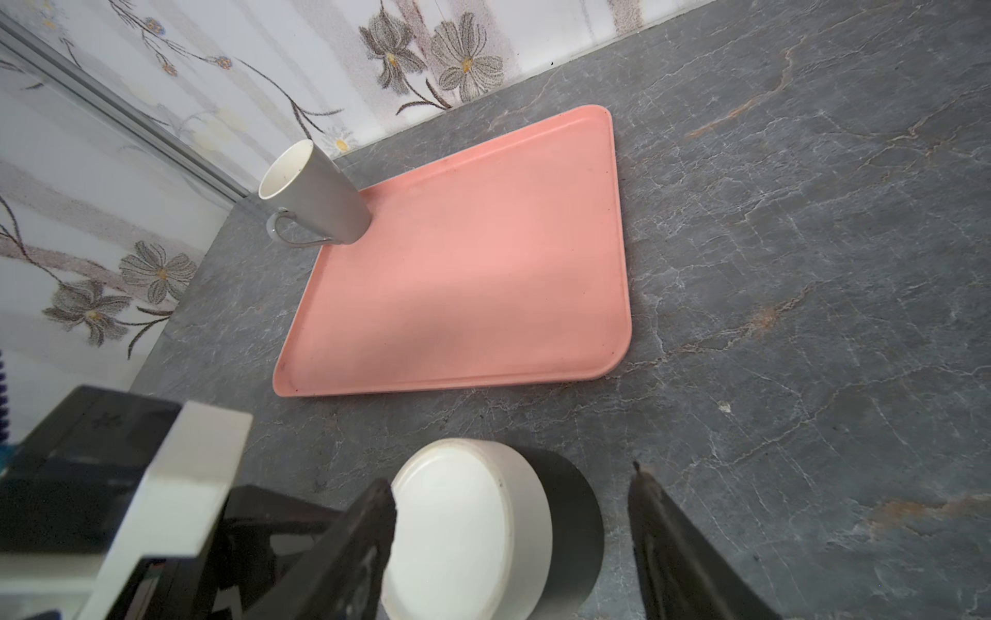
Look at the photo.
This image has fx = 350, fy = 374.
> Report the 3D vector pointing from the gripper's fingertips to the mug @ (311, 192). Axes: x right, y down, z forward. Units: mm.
(-214, -158, 286)
